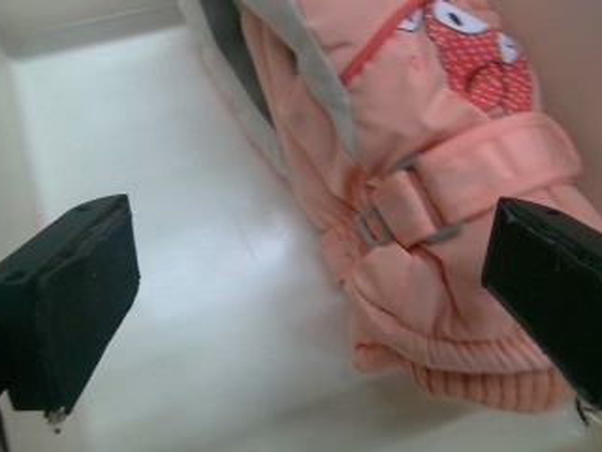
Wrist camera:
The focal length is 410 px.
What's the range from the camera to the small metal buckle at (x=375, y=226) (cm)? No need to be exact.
13
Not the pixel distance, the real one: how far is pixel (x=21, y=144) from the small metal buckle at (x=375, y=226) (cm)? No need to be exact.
17
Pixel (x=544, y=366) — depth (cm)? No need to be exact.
11
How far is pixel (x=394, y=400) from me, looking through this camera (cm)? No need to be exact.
18
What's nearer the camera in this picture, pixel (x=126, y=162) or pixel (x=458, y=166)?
pixel (x=458, y=166)
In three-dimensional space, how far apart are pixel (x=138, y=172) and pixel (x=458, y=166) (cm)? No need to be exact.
14
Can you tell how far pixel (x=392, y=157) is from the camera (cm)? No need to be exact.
12
